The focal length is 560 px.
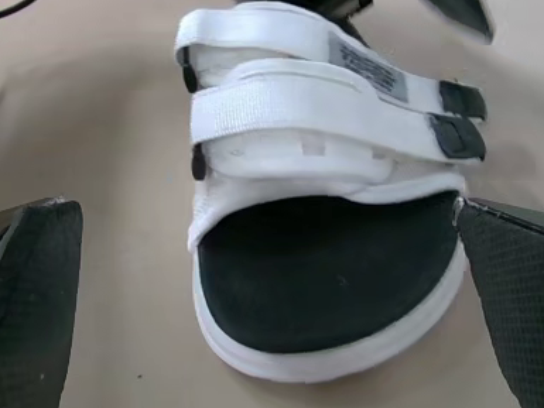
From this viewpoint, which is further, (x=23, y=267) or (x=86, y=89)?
(x=86, y=89)

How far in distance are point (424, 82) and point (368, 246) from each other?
80 mm

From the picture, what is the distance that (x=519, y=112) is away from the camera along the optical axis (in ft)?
0.86

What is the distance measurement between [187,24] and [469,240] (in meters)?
0.14

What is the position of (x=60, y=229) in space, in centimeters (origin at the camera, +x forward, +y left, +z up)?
(8.3, 3.3, -0.4)

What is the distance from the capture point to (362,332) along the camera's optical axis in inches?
6.82

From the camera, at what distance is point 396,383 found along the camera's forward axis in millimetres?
168

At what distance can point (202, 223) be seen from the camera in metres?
0.19

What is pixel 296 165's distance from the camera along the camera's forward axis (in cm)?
18.2

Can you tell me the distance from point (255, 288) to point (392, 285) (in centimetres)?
4.4

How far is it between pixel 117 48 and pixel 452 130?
0.844ft

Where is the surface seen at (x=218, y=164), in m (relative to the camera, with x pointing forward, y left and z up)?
(0.184, 0.018, 0.013)

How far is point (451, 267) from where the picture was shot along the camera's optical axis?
0.624 ft

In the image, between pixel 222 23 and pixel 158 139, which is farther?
pixel 158 139

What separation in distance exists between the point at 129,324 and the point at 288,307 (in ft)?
0.20

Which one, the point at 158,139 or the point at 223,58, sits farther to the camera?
the point at 158,139

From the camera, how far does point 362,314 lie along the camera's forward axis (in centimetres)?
17.7

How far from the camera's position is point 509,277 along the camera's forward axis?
90 mm

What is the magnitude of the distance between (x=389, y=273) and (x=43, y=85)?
0.28 metres

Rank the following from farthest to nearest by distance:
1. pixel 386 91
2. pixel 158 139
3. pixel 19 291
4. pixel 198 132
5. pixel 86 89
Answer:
pixel 86 89 → pixel 158 139 → pixel 386 91 → pixel 198 132 → pixel 19 291

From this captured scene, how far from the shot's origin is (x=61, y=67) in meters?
0.37

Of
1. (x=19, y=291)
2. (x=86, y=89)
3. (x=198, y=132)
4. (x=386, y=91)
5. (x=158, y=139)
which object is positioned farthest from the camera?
(x=86, y=89)

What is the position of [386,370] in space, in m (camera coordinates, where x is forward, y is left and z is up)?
(0.171, -0.034, -0.049)
